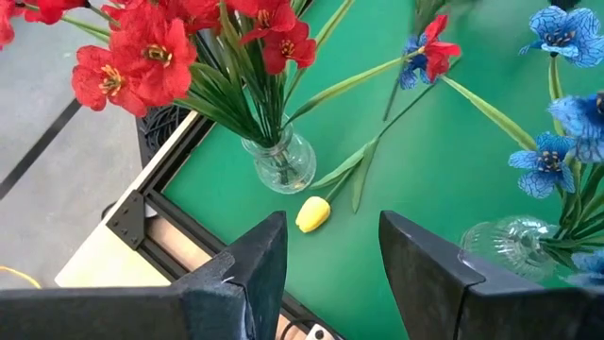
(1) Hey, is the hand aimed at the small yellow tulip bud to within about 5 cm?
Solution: no
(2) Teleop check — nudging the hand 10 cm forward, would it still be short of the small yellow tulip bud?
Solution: yes
